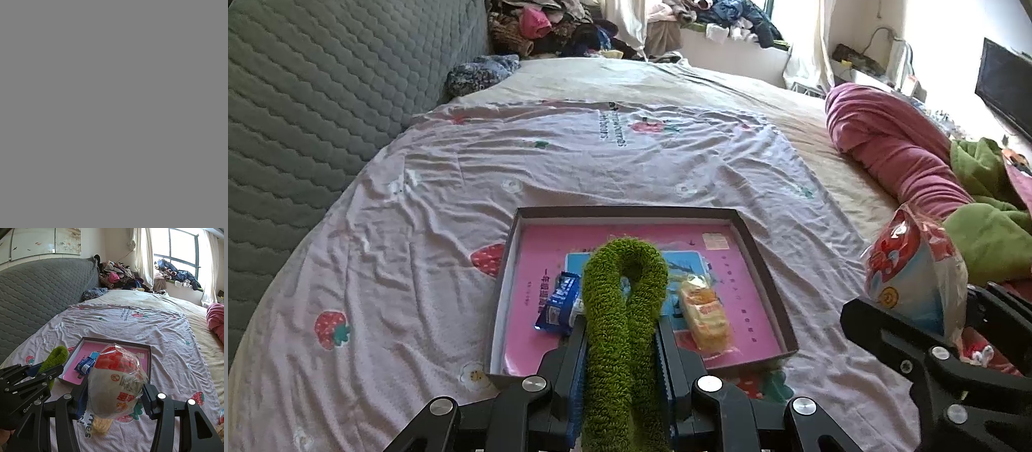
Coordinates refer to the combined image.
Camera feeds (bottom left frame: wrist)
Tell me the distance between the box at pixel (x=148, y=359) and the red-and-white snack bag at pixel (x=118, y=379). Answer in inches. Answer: A string stretched from the box at pixel (x=148, y=359) to the red-and-white snack bag at pixel (x=118, y=379) would measure 13.2 in.
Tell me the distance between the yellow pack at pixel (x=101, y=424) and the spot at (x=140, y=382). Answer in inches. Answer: A string stretched from the yellow pack at pixel (x=101, y=424) to the spot at (x=140, y=382) would measure 8.1 in.
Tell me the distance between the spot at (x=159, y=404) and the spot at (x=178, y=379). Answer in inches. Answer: A string stretched from the spot at (x=159, y=404) to the spot at (x=178, y=379) would measure 12.6 in.
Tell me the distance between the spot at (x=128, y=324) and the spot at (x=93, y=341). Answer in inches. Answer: A string stretched from the spot at (x=128, y=324) to the spot at (x=93, y=341) would measure 8.7 in.
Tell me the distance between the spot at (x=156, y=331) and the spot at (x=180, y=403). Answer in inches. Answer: A string stretched from the spot at (x=156, y=331) to the spot at (x=180, y=403) would measure 18.9 in.
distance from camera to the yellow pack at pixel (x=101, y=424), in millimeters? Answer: The yellow pack at pixel (x=101, y=424) lies at roughly 190 mm from the camera.
